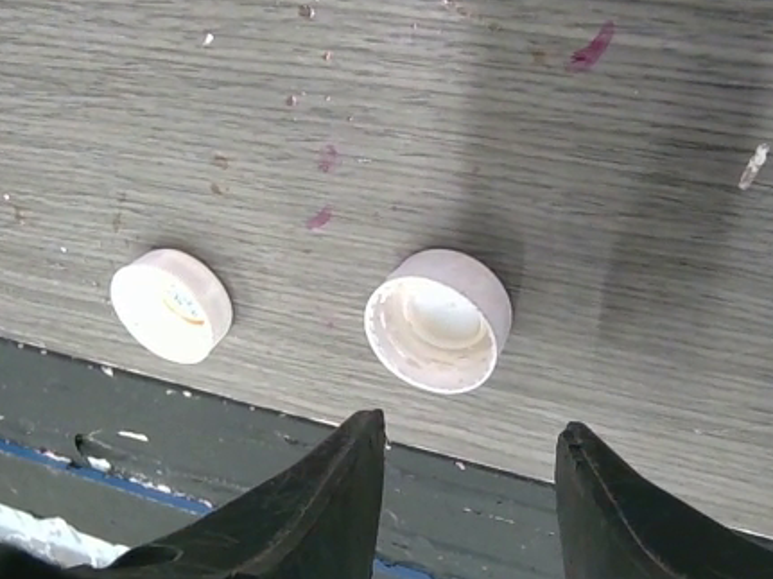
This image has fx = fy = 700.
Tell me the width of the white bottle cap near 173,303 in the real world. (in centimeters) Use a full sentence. The width of the white bottle cap near 173,303 is 2.9 centimeters.
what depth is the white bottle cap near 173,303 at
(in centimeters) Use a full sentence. The depth at the white bottle cap near 173,303 is 18.2 centimeters.
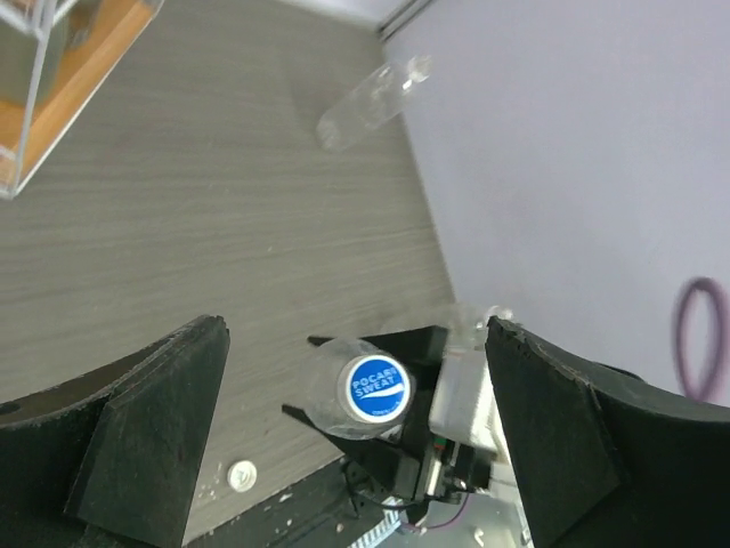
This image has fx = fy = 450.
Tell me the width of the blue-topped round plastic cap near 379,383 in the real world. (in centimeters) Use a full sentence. The width of the blue-topped round plastic cap near 379,383 is 2.8 centimeters.
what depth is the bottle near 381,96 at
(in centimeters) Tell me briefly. The depth at the bottle near 381,96 is 61.0 centimeters.
